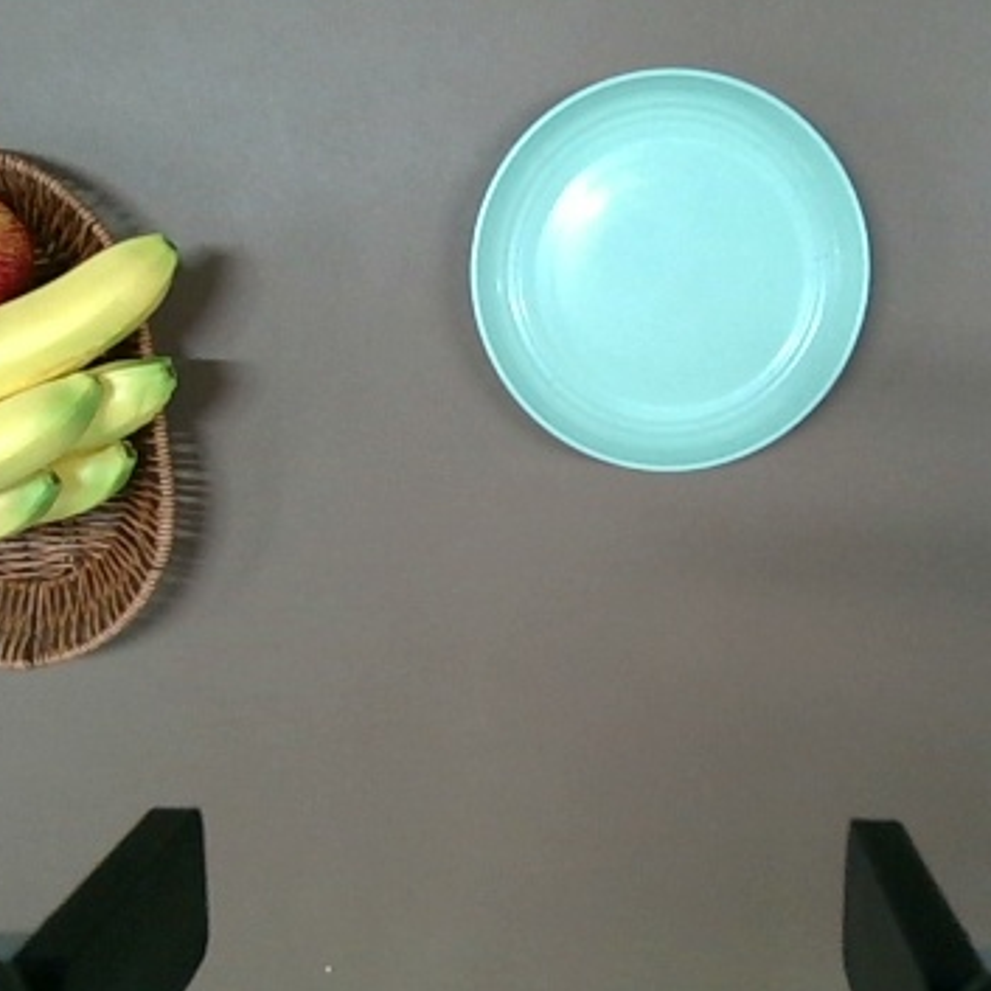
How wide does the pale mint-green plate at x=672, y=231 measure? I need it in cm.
About 19.7cm
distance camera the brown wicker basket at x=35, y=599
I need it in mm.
About 606mm
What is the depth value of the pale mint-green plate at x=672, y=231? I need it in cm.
About 55.7cm
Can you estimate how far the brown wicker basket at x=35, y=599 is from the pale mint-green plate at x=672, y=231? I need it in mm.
About 406mm
